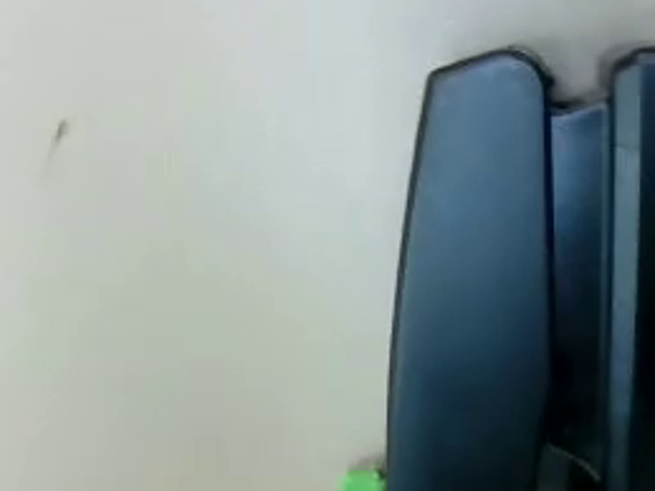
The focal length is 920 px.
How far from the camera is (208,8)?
138 mm

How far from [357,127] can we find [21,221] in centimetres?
6.1

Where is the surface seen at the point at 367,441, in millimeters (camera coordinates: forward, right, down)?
(149, 6, 32)

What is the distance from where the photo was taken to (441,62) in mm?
133

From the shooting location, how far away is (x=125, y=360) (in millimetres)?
154

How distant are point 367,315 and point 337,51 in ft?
0.134

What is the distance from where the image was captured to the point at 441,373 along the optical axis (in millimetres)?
118

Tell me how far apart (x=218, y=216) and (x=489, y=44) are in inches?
1.95

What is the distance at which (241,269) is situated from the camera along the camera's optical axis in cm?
14.7

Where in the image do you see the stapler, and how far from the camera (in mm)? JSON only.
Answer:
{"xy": [532, 423], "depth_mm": 115}

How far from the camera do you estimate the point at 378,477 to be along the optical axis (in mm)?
149

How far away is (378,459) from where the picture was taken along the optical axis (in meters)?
0.149

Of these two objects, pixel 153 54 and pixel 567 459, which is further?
pixel 153 54

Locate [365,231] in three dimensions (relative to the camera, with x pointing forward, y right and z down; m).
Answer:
(0.141, 0.006, -0.002)

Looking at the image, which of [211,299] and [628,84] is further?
[211,299]

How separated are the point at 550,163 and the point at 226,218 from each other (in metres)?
0.057

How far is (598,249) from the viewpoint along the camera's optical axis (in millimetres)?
109
